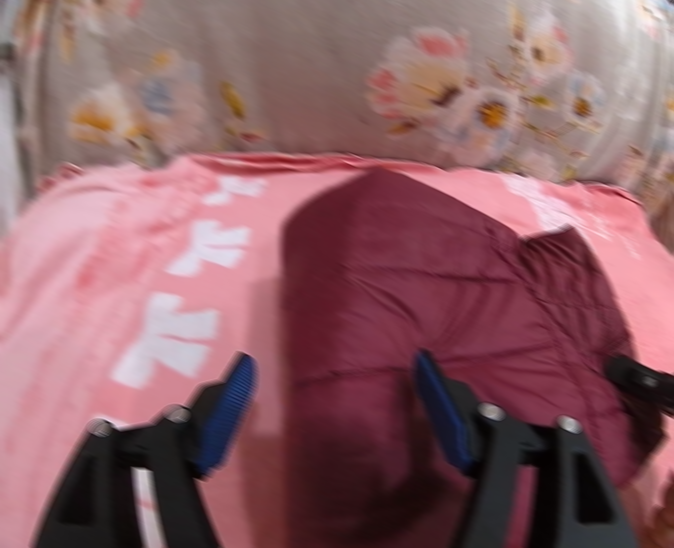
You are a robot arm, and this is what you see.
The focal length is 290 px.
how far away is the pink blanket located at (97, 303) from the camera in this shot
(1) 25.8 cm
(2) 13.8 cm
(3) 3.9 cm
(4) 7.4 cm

(1) 25.8 cm

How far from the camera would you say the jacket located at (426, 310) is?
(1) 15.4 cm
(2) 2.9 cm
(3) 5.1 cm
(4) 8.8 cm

(1) 15.4 cm

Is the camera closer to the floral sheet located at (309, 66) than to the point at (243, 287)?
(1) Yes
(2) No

(2) No

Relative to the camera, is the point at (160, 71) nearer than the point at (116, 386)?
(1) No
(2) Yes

(1) No

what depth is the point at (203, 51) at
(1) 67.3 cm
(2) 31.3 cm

(2) 31.3 cm

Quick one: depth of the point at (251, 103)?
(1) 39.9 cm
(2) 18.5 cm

(1) 39.9 cm

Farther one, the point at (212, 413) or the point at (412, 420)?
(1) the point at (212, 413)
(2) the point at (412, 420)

(2) the point at (412, 420)

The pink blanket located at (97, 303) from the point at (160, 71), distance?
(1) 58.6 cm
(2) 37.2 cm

(2) 37.2 cm

